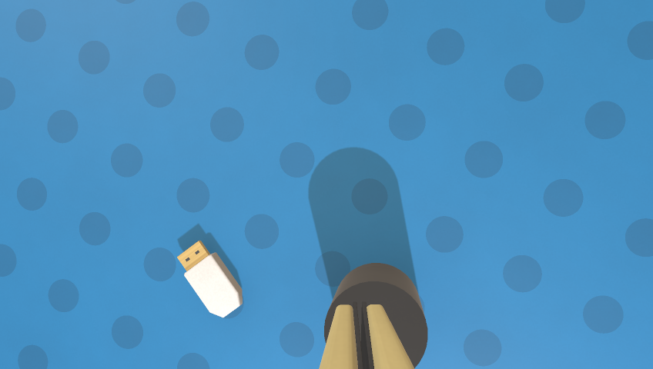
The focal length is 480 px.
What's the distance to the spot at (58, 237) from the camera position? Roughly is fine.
Roughly 25 cm

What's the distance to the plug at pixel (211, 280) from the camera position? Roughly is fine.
Roughly 23 cm

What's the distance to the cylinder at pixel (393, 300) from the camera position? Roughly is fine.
Roughly 19 cm

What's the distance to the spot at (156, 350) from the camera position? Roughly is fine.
Roughly 25 cm

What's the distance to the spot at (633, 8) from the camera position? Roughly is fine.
Roughly 22 cm

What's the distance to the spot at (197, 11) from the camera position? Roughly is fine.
Roughly 24 cm

